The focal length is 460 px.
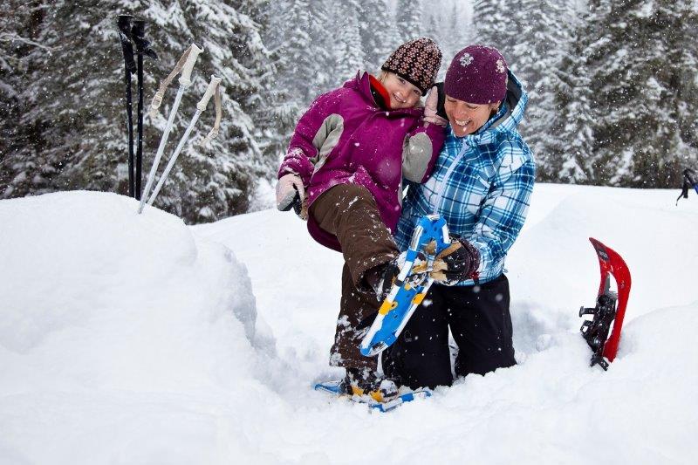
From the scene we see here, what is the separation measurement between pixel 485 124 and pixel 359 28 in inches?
1298

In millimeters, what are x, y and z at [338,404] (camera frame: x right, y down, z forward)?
(-51, 871, 2346)

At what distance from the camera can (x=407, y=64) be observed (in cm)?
281

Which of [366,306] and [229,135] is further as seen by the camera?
[229,135]

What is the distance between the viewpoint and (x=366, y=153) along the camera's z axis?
264 cm

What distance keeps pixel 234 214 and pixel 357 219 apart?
11.8 m

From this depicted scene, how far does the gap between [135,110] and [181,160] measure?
151cm

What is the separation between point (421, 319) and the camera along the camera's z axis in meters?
2.93

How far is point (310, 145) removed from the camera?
112 inches

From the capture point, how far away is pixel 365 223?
2184mm

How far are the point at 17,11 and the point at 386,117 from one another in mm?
10747

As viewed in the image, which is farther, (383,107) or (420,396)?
(383,107)

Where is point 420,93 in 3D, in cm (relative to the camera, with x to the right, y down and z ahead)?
(46, -88, 293)

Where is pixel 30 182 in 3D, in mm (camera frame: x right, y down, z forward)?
(-7714, -1206, 11227)

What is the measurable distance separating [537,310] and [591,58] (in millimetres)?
16287

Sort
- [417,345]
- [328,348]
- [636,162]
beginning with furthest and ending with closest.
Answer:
[636,162] → [328,348] → [417,345]

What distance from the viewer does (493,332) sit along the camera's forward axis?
2773mm

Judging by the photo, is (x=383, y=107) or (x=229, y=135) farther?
(x=229, y=135)

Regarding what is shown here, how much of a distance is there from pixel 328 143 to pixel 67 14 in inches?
433

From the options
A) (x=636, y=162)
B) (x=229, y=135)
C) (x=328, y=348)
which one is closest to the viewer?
(x=328, y=348)

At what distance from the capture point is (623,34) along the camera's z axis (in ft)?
51.0

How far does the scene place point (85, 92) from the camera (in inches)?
406

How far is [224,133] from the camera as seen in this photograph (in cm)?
1231
